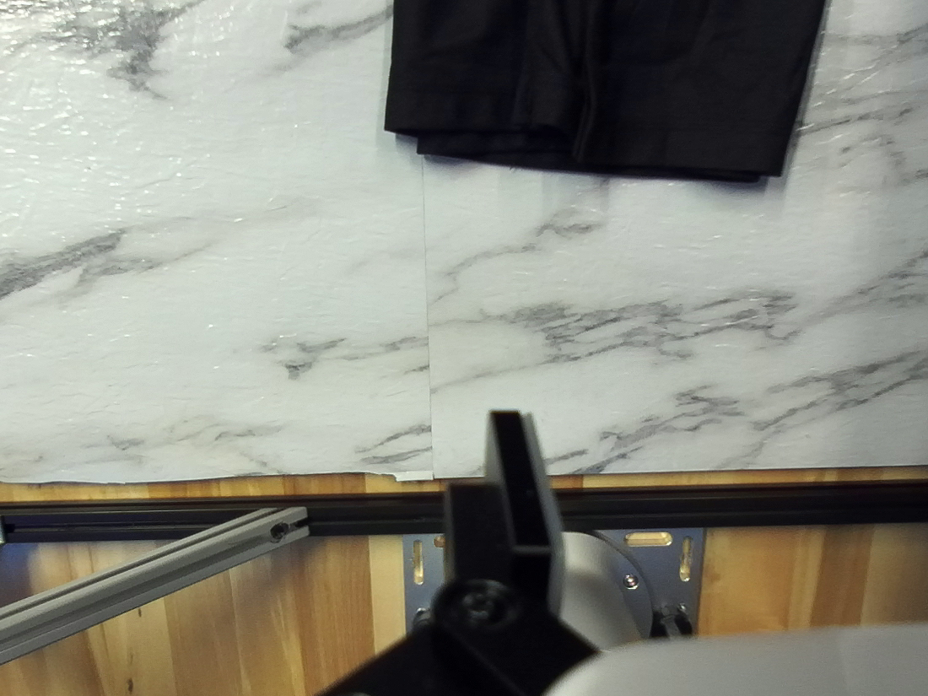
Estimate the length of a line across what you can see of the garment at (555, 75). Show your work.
Physical span ≈ 20.8 cm
Opposite edges: (390, 75), (806, 75)
Span in the image = 806 - 390 = 416 px
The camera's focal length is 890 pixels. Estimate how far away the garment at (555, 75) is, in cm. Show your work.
Depth = focal length × physical span / span in the image = 890 × 20.8 / 416 = 44.5 cm
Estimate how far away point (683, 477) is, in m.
0.536
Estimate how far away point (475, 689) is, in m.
0.100
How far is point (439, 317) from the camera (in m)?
0.507
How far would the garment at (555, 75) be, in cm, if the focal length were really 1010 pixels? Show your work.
Depth = focal length × physical span / span in the image = 1010 × 20.8 / 416 = 50.5 cm
